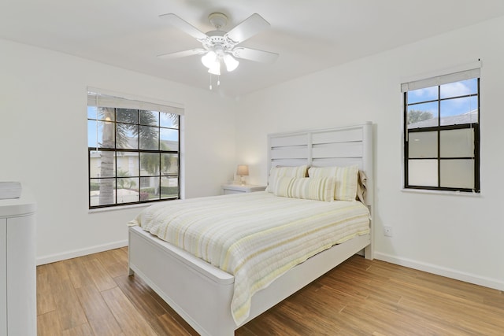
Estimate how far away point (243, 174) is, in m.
4.398
